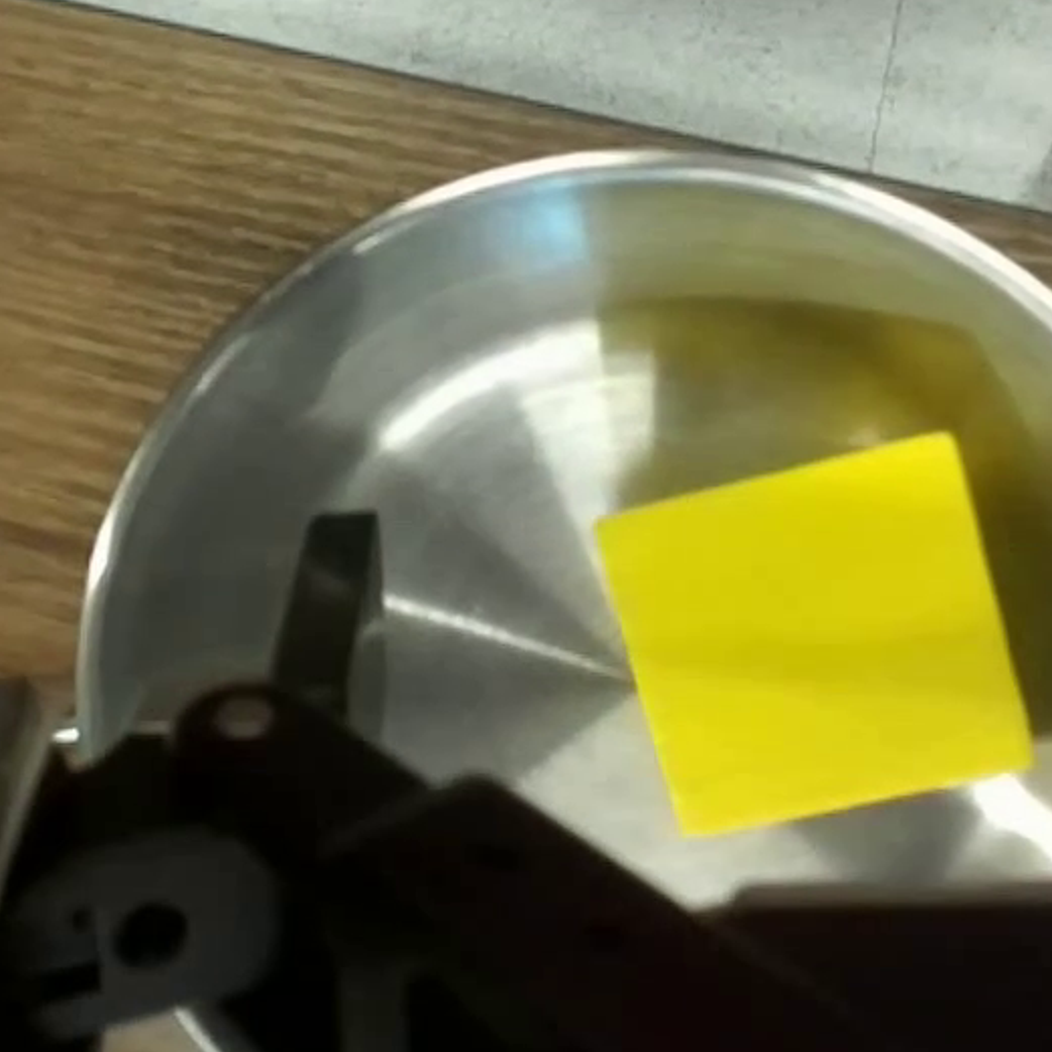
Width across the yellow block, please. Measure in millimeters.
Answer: 43
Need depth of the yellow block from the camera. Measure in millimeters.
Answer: 169
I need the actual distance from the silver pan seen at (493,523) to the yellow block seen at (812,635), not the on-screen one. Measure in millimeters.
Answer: 44
